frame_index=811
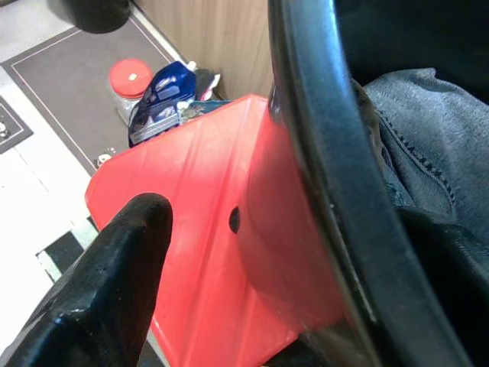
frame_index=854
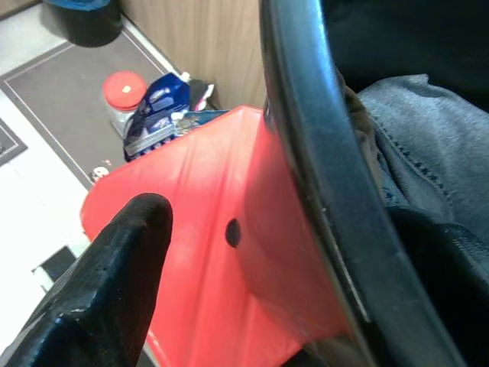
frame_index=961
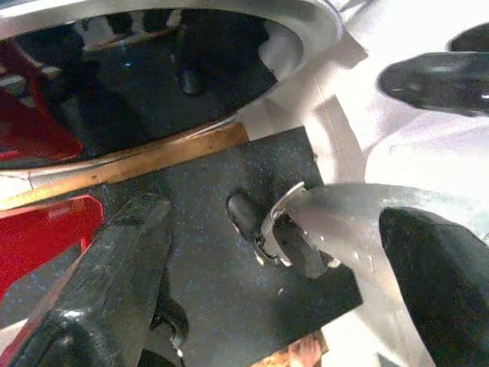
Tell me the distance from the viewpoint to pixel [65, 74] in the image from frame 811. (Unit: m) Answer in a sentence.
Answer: It's 0.834 m away.
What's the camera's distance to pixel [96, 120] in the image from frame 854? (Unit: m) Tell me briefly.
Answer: Around 0.826 m.
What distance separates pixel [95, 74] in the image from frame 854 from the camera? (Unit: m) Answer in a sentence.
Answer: Pixel [95, 74] in the image from frame 854 sits about 0.855 m away.
